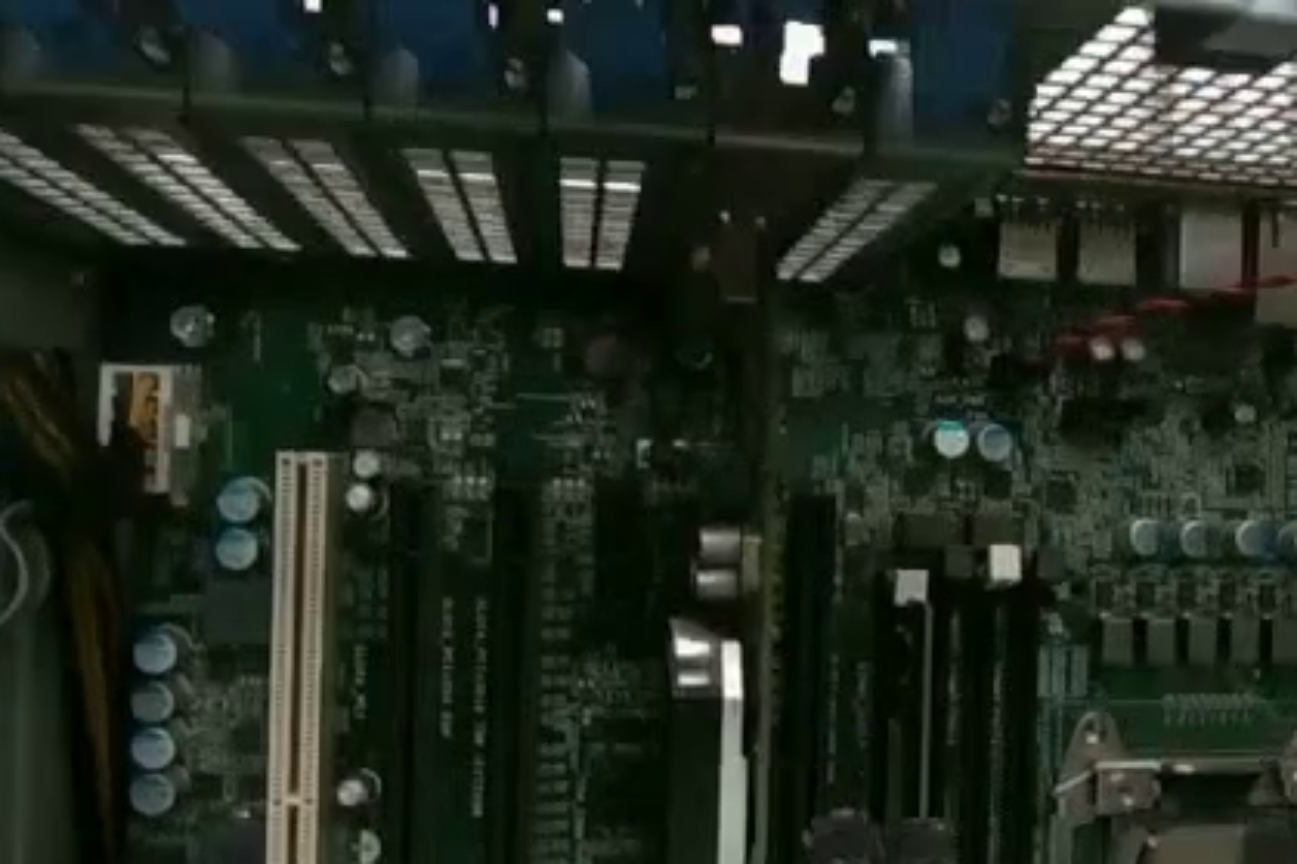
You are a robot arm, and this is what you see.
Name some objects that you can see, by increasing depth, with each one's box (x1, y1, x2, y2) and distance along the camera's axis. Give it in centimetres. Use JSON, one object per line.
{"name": "blue capacitor", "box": [127, 681, 176, 725], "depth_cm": 23.3}
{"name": "blue capacitor", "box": [130, 725, 176, 771], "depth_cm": 23.3}
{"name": "blue capacitor", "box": [133, 622, 192, 678], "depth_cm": 23.4}
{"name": "blue capacitor", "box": [127, 771, 176, 818], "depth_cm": 23.4}
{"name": "blue capacitor", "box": [214, 526, 260, 573], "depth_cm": 23.7}
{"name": "blue capacitor", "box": [217, 477, 269, 526], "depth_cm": 23.7}
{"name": "blue capacitor", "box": [926, 418, 972, 461], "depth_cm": 26.2}
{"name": "blue capacitor", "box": [975, 424, 1015, 465], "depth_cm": 26.6}
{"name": "black memory slot", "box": [867, 576, 932, 824], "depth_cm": 26.7}
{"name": "black memory slot", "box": [926, 585, 960, 821], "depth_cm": 26.9}
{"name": "blue capacitor", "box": [1235, 517, 1275, 561], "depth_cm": 27.9}

